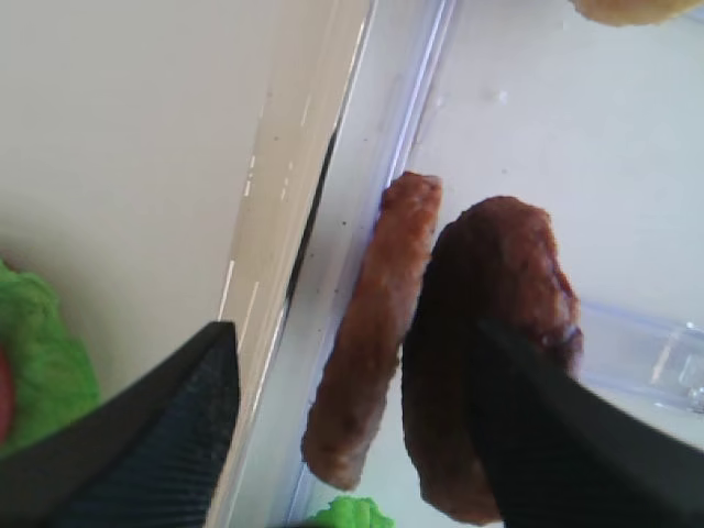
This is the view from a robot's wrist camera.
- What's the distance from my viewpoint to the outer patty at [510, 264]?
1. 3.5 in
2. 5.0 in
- 2.
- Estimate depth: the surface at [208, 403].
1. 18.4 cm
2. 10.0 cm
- 2.
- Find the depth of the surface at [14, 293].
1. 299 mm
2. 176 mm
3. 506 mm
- 2.
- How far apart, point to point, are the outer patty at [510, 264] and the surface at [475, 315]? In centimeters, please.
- 1.7 cm.
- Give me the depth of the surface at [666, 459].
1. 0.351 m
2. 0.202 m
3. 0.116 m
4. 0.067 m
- 4.
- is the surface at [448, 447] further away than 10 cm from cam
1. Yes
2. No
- 1.
